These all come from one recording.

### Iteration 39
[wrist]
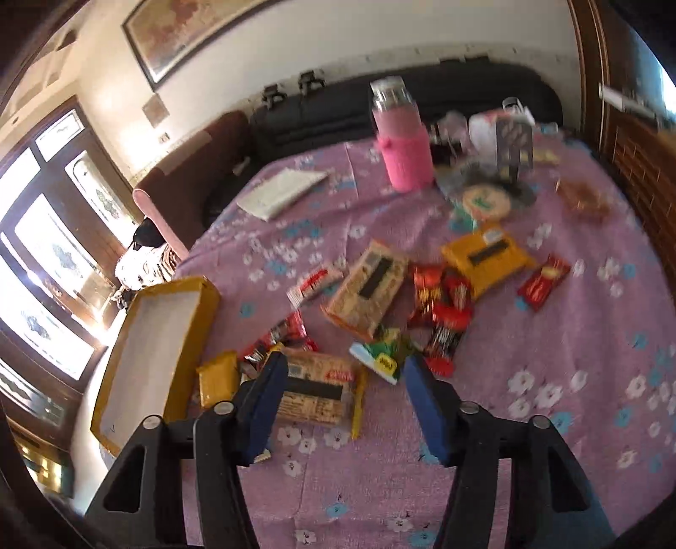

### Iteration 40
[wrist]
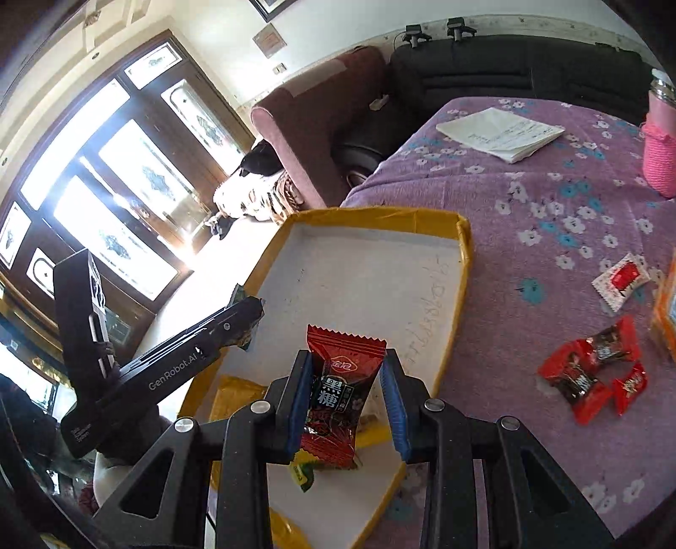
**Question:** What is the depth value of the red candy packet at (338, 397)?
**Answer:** 0.11m

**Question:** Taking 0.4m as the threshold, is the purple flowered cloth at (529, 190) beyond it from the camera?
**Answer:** Nope

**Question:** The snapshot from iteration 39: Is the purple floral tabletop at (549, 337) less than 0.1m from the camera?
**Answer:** Nope

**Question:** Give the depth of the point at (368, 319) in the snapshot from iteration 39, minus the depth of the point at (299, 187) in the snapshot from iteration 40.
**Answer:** -1.15m

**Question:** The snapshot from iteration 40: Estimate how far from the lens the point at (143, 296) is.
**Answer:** 2.36m

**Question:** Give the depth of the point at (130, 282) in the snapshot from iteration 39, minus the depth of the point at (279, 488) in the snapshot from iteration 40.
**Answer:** 1.86m

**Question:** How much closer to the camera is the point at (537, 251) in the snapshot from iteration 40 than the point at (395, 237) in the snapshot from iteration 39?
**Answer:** 0.14m

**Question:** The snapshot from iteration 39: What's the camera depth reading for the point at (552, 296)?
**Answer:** 0.22m

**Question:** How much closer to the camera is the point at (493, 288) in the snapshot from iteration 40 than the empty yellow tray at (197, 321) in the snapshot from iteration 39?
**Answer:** 0.12m

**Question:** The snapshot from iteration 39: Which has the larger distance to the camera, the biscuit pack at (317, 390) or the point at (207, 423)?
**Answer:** The biscuit pack at (317, 390)

